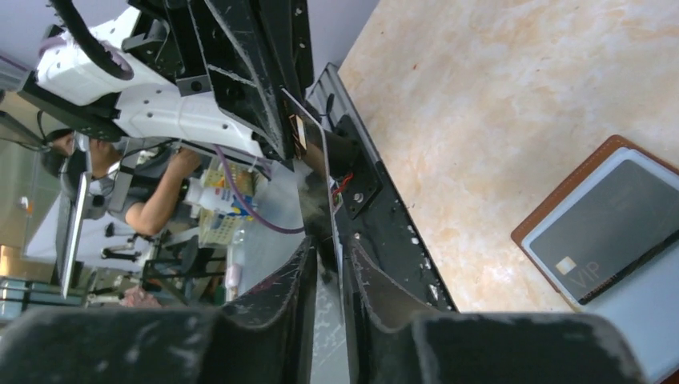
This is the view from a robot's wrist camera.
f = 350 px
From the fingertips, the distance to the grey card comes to 19cm.
